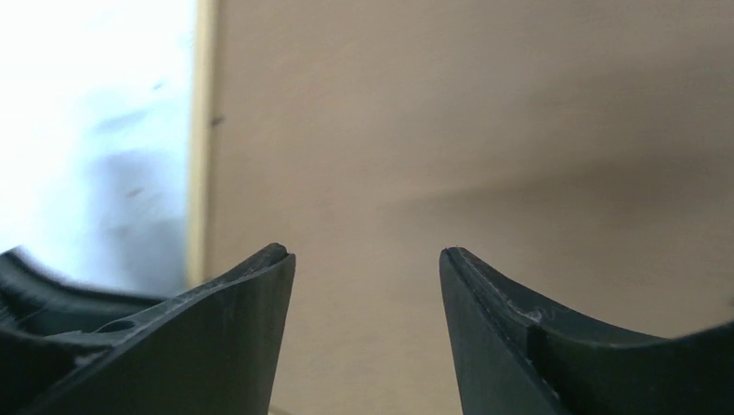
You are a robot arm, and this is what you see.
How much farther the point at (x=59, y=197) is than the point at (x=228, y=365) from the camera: 28cm.
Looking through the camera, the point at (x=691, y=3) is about 17cm away.
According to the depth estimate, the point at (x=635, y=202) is 19cm from the camera.
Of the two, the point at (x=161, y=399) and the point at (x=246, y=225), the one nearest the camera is the point at (x=161, y=399).
